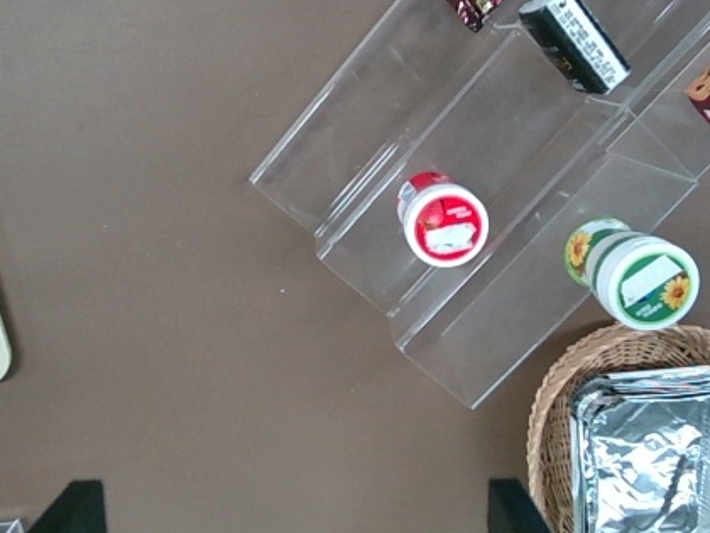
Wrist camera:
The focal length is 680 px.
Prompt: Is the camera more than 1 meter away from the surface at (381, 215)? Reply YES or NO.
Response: NO

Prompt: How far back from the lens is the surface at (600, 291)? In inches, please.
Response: about 16.0 inches

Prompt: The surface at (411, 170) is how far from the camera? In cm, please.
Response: about 57.9 centimeters

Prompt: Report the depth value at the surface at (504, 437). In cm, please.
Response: about 67.5 centimeters

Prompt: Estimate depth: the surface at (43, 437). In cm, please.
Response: about 64.9 centimeters

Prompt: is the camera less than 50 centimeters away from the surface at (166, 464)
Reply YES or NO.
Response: NO

